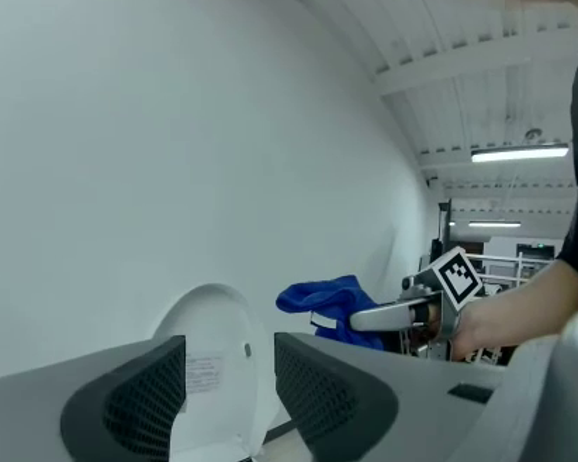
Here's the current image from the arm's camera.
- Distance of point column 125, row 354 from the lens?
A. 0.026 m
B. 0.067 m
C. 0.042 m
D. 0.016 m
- B.
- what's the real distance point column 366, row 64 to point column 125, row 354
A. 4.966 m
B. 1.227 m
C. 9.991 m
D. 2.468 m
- D.
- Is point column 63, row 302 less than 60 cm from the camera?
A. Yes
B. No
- A.
